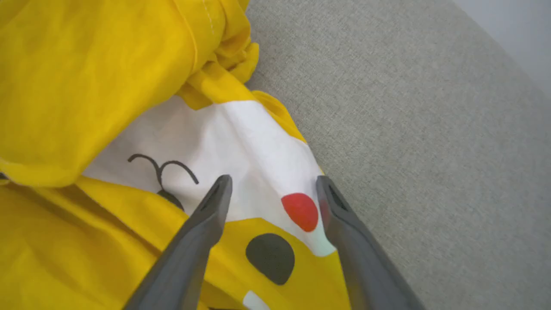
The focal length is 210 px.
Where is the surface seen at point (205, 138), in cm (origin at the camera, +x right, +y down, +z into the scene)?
(-3.7, -0.9, 11.5)

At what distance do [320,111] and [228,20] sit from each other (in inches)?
3.03

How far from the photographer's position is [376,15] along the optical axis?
17.0 centimetres

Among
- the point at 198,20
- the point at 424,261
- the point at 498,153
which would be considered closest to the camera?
the point at 198,20

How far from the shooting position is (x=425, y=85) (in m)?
0.17

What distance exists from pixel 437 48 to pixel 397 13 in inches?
1.80

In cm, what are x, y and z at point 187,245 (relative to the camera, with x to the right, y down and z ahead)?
(-2.7, 2.8, 6.6)

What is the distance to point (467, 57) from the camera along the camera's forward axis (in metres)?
0.18

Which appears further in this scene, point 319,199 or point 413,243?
point 413,243

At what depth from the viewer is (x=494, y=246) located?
155 millimetres

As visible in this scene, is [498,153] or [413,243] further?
[498,153]

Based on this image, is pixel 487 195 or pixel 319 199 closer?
pixel 319 199

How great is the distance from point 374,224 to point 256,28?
156mm

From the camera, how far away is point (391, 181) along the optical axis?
0.15 m

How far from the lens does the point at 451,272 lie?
0.14 m

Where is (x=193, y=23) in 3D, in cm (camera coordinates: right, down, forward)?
(-3.2, -5.2, 8.4)

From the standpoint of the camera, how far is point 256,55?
0.14 m

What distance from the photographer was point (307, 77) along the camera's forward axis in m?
0.15

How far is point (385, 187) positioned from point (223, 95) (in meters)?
0.12

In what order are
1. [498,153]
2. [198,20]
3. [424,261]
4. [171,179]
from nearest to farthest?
[198,20], [171,179], [424,261], [498,153]

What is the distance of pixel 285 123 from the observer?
0.12 m

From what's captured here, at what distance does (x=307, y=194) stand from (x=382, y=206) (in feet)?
0.23
